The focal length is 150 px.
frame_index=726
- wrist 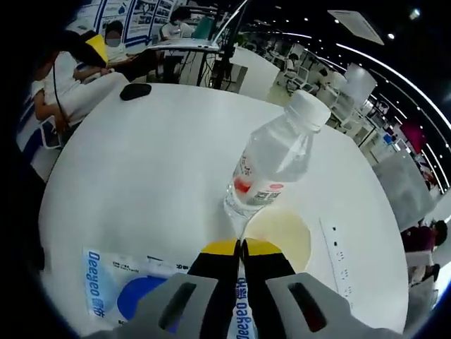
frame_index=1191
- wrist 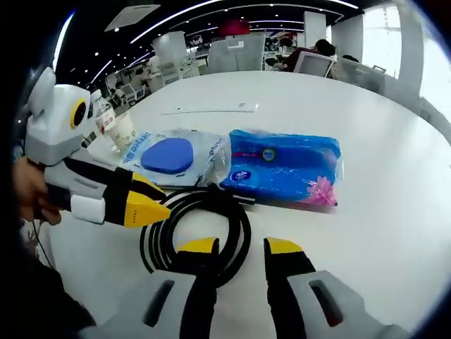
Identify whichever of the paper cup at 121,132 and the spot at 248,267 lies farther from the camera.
the paper cup at 121,132
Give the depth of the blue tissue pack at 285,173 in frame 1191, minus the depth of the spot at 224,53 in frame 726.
-365 millimeters
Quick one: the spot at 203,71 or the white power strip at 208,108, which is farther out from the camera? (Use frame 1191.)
the spot at 203,71
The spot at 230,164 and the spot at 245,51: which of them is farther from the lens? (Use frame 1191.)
the spot at 245,51
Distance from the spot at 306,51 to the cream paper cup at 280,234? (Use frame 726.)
5746 millimeters
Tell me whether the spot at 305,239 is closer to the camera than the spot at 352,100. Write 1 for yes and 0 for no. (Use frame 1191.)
1
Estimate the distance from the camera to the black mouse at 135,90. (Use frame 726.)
302 millimeters
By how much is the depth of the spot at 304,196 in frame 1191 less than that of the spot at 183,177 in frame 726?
77 millimeters
